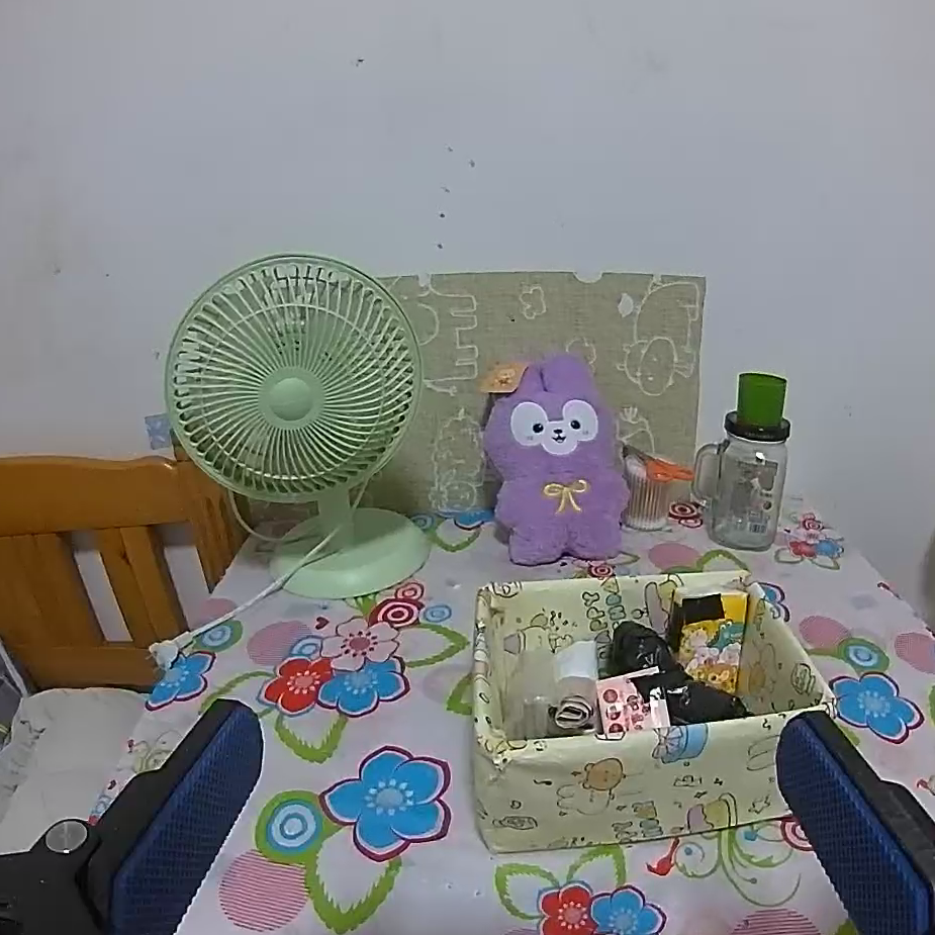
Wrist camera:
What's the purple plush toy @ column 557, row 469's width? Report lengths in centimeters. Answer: 14.0 cm
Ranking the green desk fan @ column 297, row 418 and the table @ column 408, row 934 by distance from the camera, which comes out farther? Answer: the green desk fan
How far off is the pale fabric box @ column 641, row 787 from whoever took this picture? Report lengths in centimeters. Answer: 29.7 cm
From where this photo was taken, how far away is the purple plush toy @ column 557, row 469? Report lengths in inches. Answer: 24.5 in
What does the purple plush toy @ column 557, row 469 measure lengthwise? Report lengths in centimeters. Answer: 21.9 cm
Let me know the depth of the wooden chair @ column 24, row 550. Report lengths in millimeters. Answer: 692 mm
